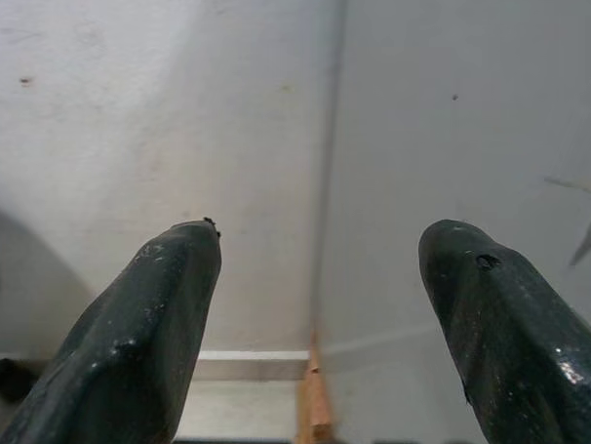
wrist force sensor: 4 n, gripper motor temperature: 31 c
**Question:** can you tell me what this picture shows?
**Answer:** two dark gripper fingers reach in from the bottom corners in front of plain pale surfaces, with a bit of orange-brown material low down between them.

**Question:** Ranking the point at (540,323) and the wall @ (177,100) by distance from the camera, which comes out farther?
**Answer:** wall @ (177,100)

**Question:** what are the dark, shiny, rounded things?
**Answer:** the gripper's fingers

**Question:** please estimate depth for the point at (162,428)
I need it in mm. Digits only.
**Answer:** 68

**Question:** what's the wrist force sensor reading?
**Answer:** 4 n

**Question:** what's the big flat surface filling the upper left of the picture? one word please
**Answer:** wall

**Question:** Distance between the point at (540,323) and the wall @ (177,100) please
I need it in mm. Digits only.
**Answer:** 560

